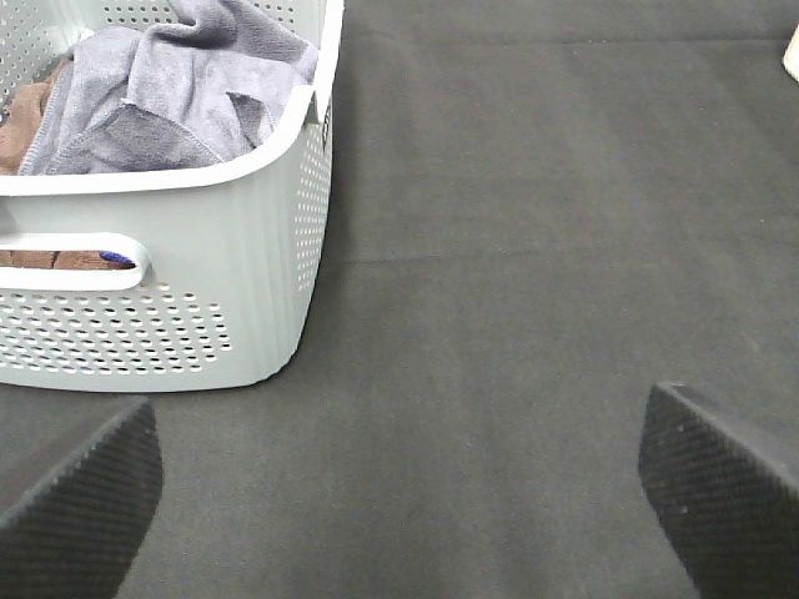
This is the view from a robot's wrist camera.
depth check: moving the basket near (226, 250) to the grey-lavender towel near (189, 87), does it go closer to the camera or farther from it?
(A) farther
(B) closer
(A)
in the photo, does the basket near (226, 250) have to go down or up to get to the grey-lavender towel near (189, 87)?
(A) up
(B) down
(A)
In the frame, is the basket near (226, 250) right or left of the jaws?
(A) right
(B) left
(B)
